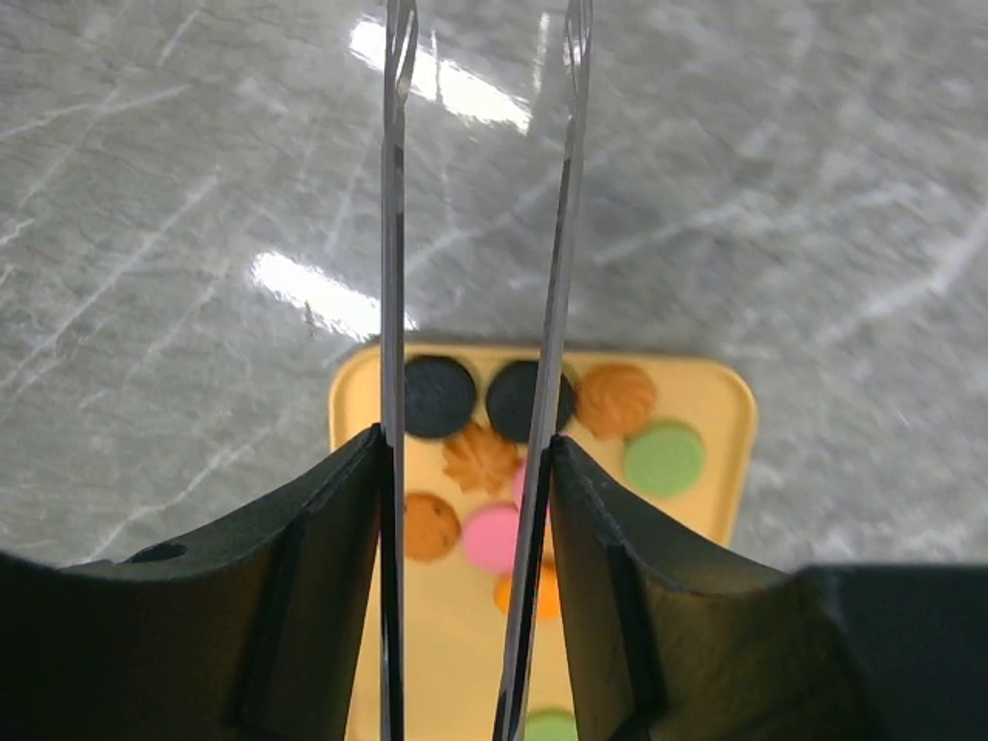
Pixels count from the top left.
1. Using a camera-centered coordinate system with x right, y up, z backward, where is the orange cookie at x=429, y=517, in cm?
(-3.5, -8.0, -33.7)
